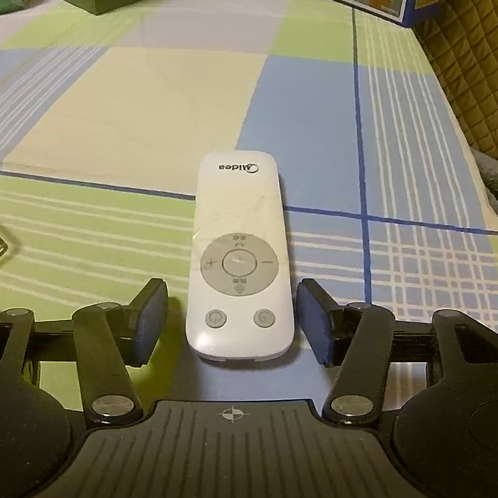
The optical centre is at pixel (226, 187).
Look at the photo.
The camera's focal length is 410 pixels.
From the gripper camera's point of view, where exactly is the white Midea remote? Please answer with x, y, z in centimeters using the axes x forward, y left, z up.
(15.6, -0.3, -4.1)
